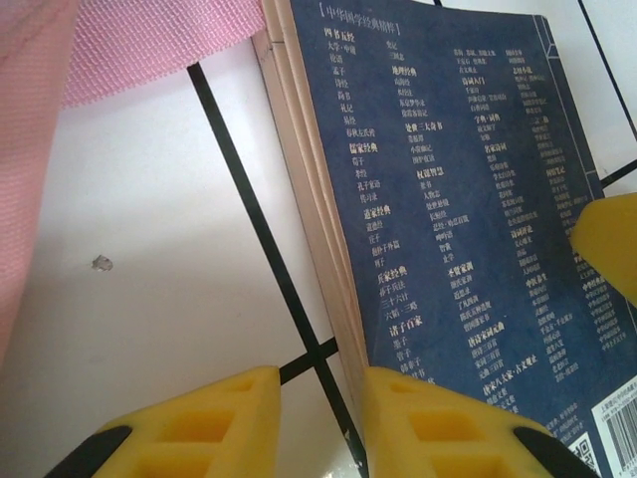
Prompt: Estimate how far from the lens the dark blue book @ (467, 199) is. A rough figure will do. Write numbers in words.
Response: one hundred twenty-three millimetres

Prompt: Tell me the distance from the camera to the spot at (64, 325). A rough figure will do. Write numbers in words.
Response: eighty millimetres

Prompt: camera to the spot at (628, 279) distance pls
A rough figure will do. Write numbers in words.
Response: one hundred nine millimetres

